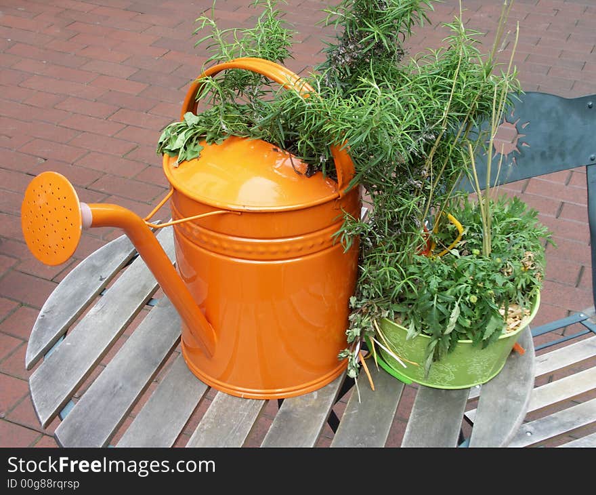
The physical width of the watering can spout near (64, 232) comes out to 93 mm.
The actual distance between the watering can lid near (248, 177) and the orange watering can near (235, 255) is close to 91 mm.
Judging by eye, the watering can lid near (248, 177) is 1109 mm from the camera.
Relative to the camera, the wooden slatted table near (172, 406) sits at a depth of 1220 mm.
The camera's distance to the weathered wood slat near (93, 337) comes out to 1328 mm.
